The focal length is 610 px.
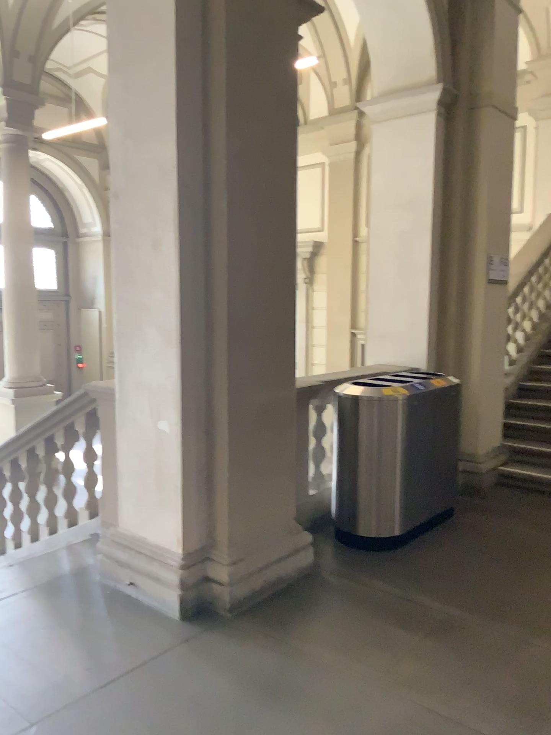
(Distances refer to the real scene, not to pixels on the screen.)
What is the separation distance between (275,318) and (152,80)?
1313 mm

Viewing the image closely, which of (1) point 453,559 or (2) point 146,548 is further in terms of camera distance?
(1) point 453,559

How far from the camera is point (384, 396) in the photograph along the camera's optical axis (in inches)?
145

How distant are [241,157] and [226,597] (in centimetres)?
219

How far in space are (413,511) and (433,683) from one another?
60.8 inches

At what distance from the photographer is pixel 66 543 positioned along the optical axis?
3.90 m

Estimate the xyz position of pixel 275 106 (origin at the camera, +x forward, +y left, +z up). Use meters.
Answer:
(3.17, -0.01, 1.32)

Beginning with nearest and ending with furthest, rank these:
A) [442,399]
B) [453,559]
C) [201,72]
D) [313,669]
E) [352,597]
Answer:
[313,669], [201,72], [352,597], [453,559], [442,399]

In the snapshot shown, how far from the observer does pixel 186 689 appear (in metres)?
2.43

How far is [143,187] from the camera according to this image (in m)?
3.05

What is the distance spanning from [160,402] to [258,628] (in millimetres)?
1190

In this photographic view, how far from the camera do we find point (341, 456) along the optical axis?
4105 millimetres

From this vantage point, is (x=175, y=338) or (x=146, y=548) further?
(x=146, y=548)

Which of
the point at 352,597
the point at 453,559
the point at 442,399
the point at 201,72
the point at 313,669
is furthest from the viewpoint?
the point at 442,399

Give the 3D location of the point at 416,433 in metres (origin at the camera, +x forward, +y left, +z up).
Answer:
(3.88, -0.90, -0.47)

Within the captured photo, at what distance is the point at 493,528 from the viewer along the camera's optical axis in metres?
4.20

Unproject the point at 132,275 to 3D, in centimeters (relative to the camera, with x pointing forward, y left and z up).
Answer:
(320, 75, 44)

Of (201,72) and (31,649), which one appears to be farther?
(201,72)

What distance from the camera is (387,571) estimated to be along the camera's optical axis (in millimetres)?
3514

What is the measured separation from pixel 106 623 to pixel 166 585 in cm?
33

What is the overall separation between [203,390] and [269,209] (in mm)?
1000

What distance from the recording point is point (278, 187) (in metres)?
3.20

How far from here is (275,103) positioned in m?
3.17
